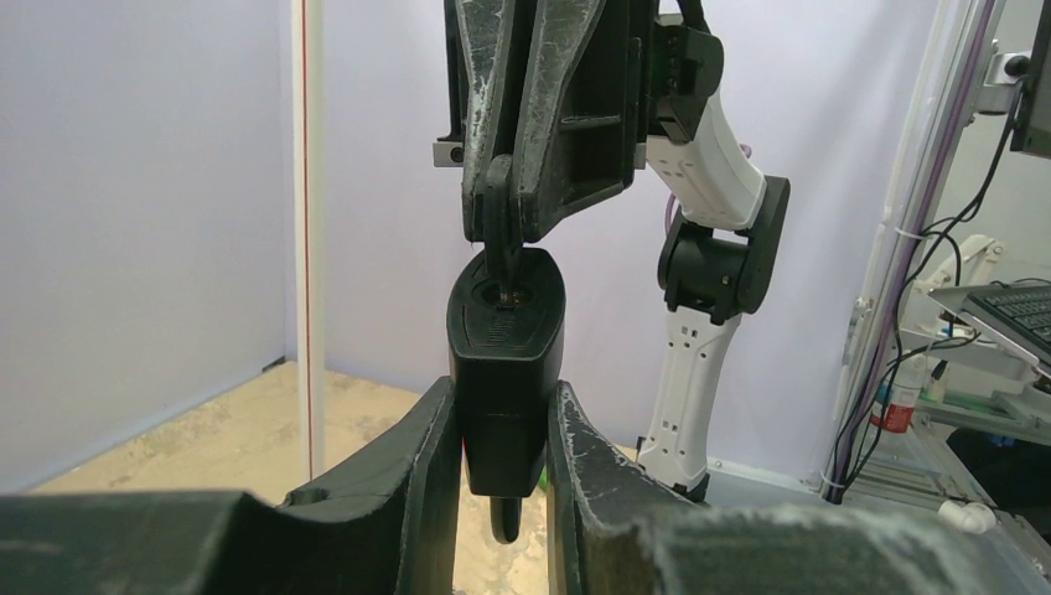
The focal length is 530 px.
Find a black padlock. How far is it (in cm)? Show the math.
Position in the image: (505, 334)
Opposite edges: (455, 395), (553, 395)
Size in pixels = 553 - 455 = 98 px
Physical size ≈ 2.2 cm
Distance = focal length · physical size / size in pixels = 530 · 2.2 / 98 = 11.9 cm
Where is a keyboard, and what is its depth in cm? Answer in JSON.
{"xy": [1016, 306], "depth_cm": 60.3}
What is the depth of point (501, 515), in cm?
14.8
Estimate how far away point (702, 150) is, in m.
0.368
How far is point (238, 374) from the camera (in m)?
0.987
